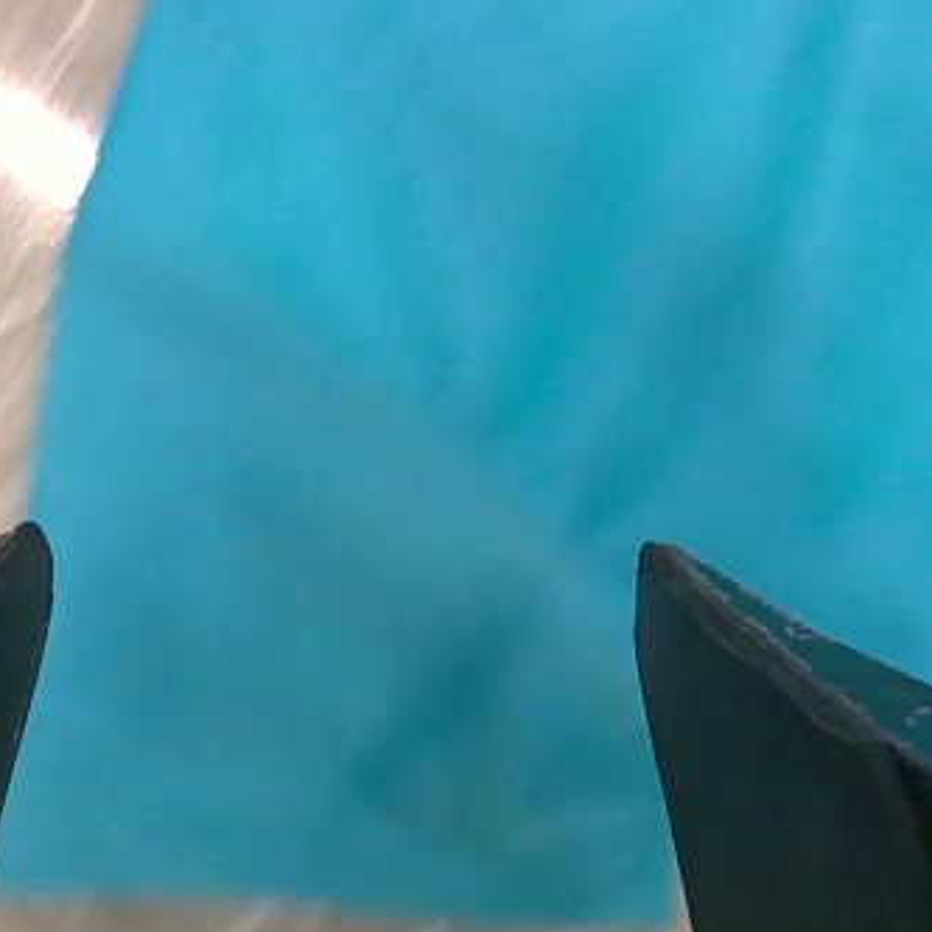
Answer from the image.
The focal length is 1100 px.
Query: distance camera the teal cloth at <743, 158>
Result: roughly 0.250 metres
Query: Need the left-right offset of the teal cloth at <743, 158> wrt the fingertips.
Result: 0.087 metres to the right
